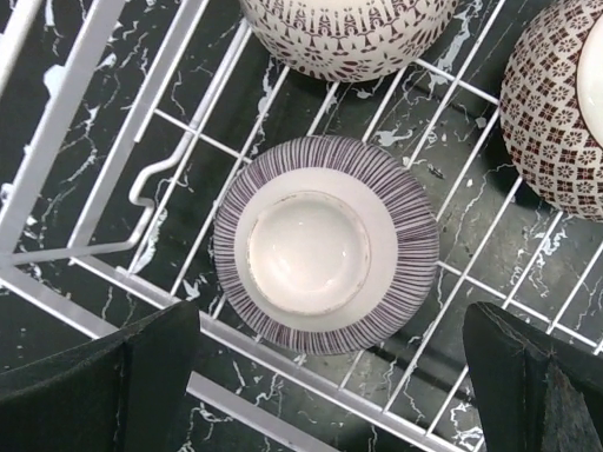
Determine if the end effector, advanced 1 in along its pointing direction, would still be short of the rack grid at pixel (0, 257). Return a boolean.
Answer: True
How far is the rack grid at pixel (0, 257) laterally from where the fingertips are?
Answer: Around 138 mm to the left.
